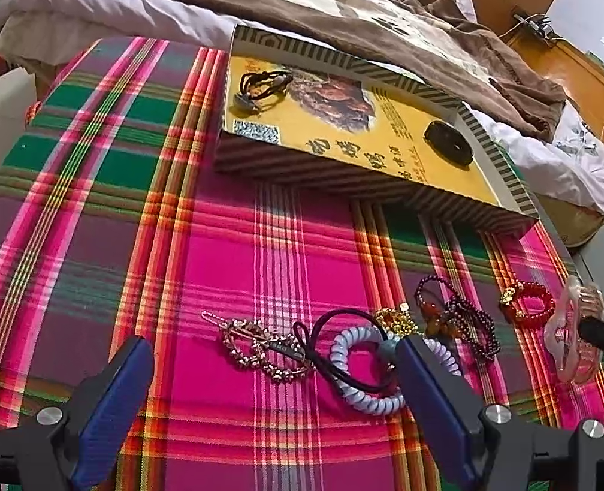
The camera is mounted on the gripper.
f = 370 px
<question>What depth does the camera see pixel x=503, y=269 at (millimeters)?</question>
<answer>306 millimeters</answer>
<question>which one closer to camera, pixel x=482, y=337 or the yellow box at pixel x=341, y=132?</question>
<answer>Pixel x=482, y=337</answer>
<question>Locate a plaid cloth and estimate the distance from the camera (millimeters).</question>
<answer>x=221, y=270, 201 millimeters</answer>
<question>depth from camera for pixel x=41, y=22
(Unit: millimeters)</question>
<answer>463 millimeters</answer>
